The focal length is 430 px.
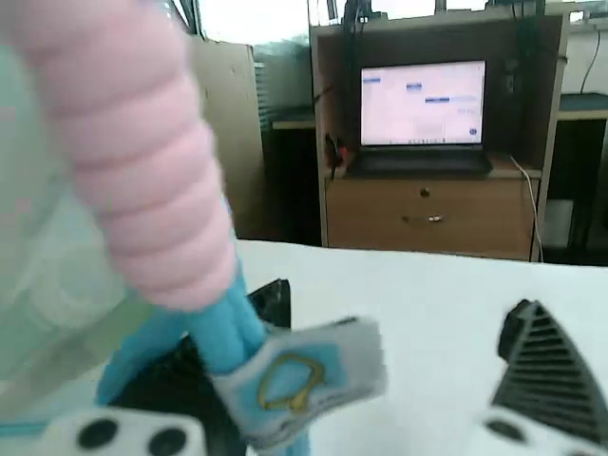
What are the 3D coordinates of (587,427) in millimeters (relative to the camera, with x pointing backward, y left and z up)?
(-77, -52, -37)

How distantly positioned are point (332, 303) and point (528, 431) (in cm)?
20.6

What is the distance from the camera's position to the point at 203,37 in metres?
1.094

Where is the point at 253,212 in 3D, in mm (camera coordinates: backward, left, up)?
(-1327, 141, 33)

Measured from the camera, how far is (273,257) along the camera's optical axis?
357mm

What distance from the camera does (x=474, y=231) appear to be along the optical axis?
0.977 m

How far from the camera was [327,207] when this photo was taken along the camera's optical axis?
1063 mm

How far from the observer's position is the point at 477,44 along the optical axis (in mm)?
1016

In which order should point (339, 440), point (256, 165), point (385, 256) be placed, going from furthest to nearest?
point (256, 165) > point (385, 256) > point (339, 440)

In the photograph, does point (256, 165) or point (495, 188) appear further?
point (256, 165)

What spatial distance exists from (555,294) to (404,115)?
3.044ft

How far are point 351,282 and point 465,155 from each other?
34.89 inches

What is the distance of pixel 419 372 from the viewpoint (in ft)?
0.690

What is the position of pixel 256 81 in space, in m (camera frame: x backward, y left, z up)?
(-1.360, 0.132, 0.447)

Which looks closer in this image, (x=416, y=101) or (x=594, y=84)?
(x=416, y=101)

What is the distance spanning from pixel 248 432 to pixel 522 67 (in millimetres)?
1144

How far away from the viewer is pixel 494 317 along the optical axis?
24.7cm

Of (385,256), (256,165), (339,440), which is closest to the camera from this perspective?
(339,440)

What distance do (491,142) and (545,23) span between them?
0.944 feet

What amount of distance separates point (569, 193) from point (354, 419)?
152.5 cm

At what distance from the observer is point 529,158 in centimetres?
102.2

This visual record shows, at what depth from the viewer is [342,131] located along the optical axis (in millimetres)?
1115

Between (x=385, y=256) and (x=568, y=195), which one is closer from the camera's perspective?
(x=385, y=256)
